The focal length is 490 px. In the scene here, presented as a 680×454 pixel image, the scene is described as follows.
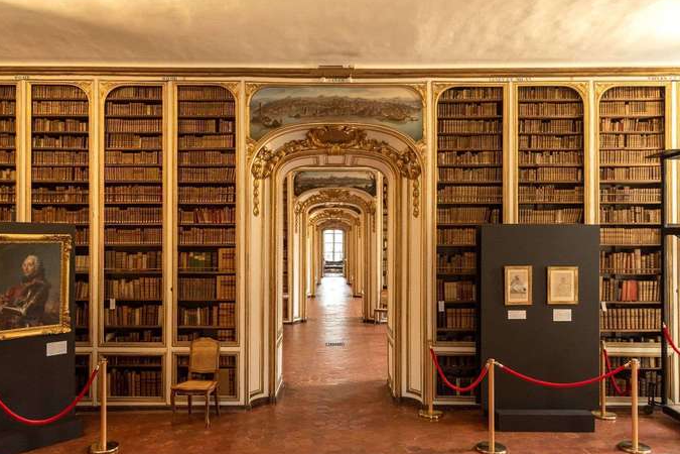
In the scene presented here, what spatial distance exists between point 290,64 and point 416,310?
3683 mm

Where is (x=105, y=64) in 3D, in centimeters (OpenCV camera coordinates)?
(-306, -212, 644)

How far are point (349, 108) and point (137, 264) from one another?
3518 millimetres

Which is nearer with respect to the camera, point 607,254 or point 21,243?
point 21,243

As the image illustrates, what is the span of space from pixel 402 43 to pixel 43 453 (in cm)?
597

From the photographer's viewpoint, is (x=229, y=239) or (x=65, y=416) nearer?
(x=65, y=416)

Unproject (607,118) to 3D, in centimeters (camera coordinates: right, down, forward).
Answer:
(357, -144, 665)

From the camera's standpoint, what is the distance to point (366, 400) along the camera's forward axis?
6.82 metres

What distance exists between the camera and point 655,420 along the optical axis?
6075 mm

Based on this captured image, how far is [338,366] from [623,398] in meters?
4.38

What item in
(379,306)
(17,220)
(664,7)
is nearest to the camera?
(664,7)

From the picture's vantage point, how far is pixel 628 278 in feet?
21.9

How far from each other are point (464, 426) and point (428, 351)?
99 cm

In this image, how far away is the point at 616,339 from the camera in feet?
21.6

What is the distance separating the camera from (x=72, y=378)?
218 inches

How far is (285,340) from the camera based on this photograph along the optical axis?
1125 centimetres

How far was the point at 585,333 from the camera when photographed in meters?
5.92

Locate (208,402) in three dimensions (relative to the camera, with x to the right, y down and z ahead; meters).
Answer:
(-1.56, 2.06, 5.77)

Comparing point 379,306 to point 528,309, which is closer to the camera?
point 528,309

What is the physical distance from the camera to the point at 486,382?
5.92 metres

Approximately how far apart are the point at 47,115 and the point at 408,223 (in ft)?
16.4

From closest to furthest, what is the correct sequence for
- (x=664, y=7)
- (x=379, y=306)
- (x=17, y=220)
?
(x=664, y=7) → (x=17, y=220) → (x=379, y=306)

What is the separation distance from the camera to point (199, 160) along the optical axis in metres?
6.59
